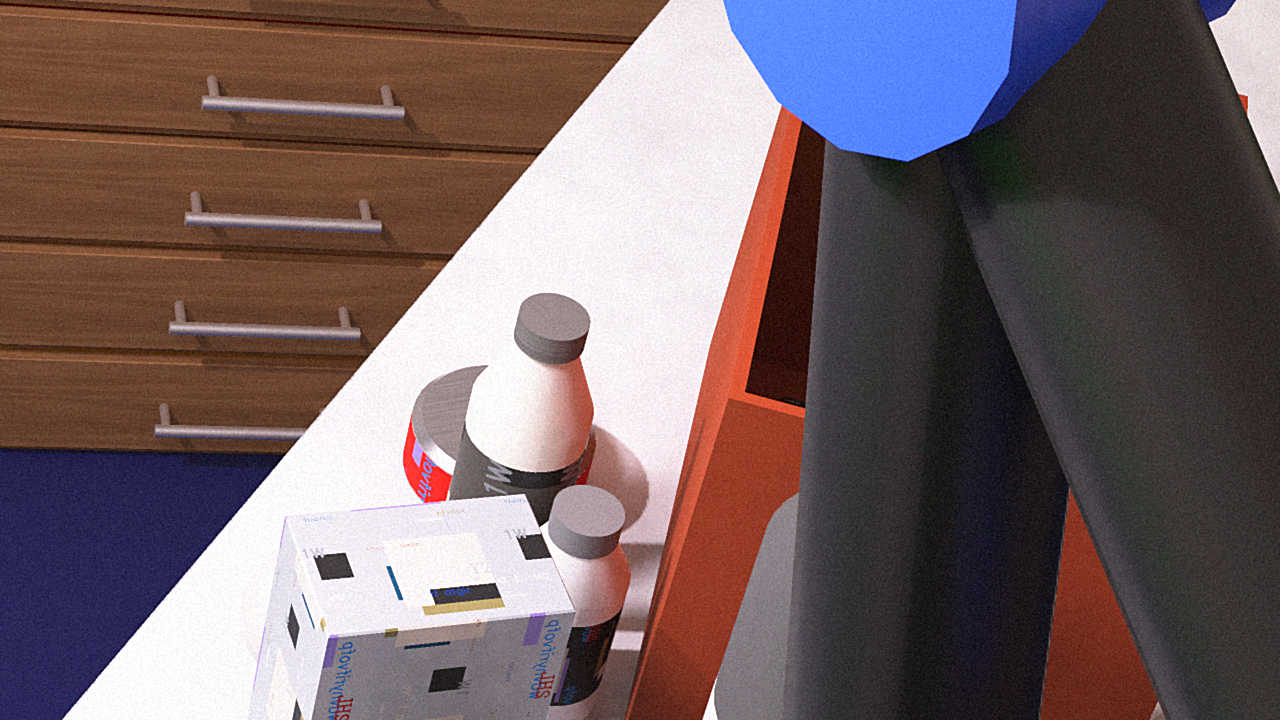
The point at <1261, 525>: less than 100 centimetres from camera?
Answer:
yes
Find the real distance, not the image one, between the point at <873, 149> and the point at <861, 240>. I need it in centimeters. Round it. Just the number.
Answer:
4
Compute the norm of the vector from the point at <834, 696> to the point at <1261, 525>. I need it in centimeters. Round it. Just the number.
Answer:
15
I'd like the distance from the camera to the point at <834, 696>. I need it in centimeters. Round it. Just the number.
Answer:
72
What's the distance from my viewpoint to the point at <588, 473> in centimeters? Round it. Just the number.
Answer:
137
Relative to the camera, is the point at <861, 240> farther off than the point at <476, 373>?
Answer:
no
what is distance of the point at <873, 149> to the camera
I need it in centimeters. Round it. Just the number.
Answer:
63
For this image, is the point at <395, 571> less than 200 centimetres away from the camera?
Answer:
yes
